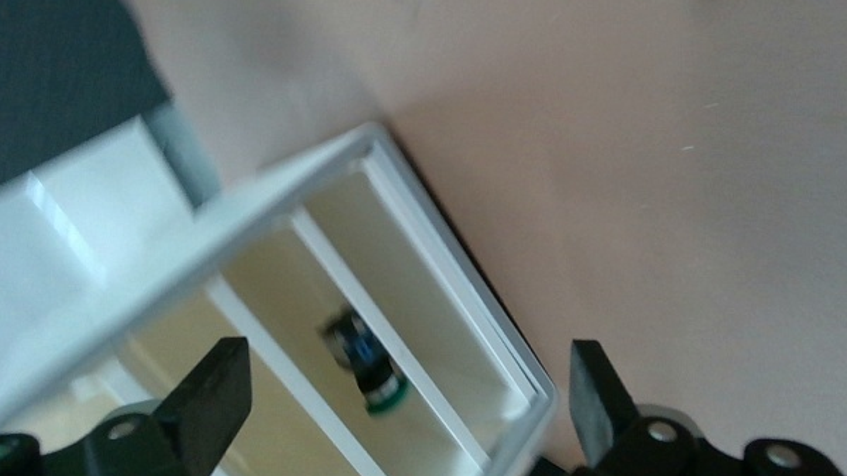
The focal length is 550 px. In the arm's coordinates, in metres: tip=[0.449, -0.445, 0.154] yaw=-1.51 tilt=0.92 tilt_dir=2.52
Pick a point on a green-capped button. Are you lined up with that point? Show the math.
Green-capped button: at (367, 362)
Where the gripper would land, going straight down: (638, 111)
Error right in the picture ≈ -0.113 m
Error up in the picture ≈ -0.224 m
Picture right, in the arm's axes = (cos(yaw), sin(yaw)) = (cos(-1.51), sin(-1.51)) = (0.061, -0.998)
Picture up, in the arm's axes = (-sin(yaw), cos(yaw)) = (0.998, 0.061)
Move = error right * picture right + error up * picture up = -0.113 * (0.061, -0.998) + (-0.224) * (0.998, 0.061) = (-0.230, 0.099) m
New position = tip + move = (0.449, -0.445) + (-0.230, 0.099) = (0.219, -0.346) m
Length of the move = sqrt((-0.230)^2 + 0.099^2) = 0.250 m
Lined up (within 0.02 m)? 0.250 >= 0.02, so no
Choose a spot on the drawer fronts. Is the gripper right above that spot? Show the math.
Drawer fronts: at (438, 403)
Where the gripper would land, going straight down: (638, 111)
Error right in the picture ≈ -0.060 m
Error up in the picture ≈ -0.249 m
Picture right, in the arm's axes = (cos(yaw), sin(yaw)) = (cos(-1.51), sin(-1.51)) = (0.061, -0.998)
Picture up, in the arm's axes = (-sin(yaw), cos(yaw)) = (0.998, 0.061)
Move = error right * picture right + error up * picture up = -0.060 * (0.061, -0.998) + (-0.249) * (0.998, 0.061) = (-0.252, 0.045) m
New position = tip + move = (0.449, -0.445) + (-0.252, 0.045) = (0.197, -0.400) m
Length of the move = sqrt((-0.252)^2 + 0.045^2) = 0.256 m
Lined up (within 0.02 m)? 0.256 >= 0.02, so no
